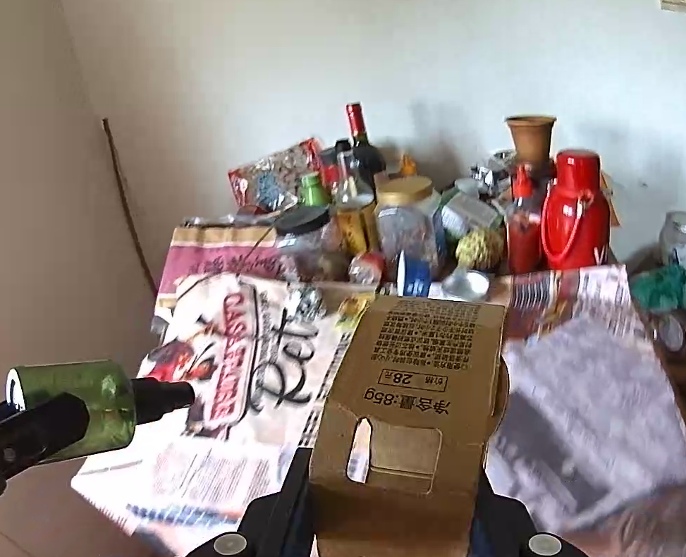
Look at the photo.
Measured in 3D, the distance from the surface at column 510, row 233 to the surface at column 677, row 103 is 0.536 m.
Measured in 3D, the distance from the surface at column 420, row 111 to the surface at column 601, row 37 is 0.423 m.
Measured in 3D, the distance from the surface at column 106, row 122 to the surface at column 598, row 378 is 1.284 m.
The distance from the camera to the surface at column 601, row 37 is 0.664 m.
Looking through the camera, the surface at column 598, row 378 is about 0.424 m away.
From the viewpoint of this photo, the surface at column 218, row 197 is 1.097 m away.
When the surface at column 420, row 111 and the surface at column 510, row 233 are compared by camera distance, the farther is the surface at column 420, row 111.
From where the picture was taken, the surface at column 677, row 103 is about 0.668 m away.
